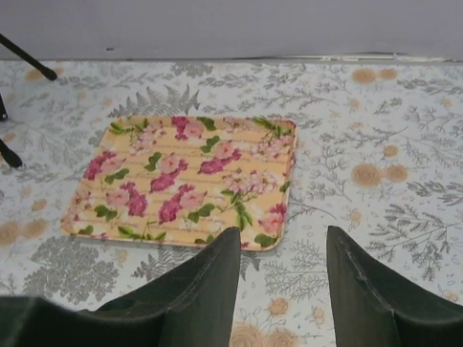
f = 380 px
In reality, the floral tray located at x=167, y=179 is 29.7 cm wide.
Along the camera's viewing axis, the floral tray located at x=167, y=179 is 52.8 cm out.
